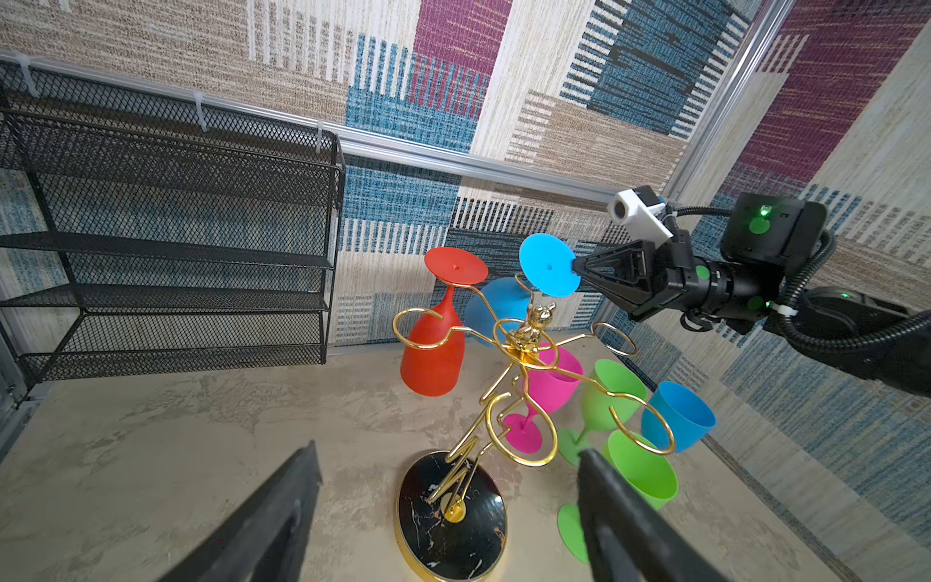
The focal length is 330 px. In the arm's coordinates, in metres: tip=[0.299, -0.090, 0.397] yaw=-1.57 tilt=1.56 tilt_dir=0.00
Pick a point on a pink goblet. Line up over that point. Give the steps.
Pink goblet: at (551, 389)
Going straight down, the gripper lands: below the picture
Offset right in the picture ~ 0.222 m
Offset up in the picture ~ 0.308 m
Picture right, in the arm's axes = (cos(yaw), sin(yaw)) = (cos(-1.57), sin(-1.57)) = (0.001, -1.000)
Picture up, in the arm's axes = (-sin(yaw), cos(yaw)) = (1.000, 0.001)
Move = offset right * picture right + offset up * picture up = 0.222 * (0.001, -1.000) + 0.308 * (1.000, 0.001) = (0.308, -0.222) m
Goal = tip + move = (0.299, -0.090) + (0.308, -0.222) = (0.607, -0.312) m
Distance to move = sqrt(0.308**2 + (-0.222)**2) = 0.380 m
Lined up before the move (within 0.02 m)? 0.380 >= 0.02, so no
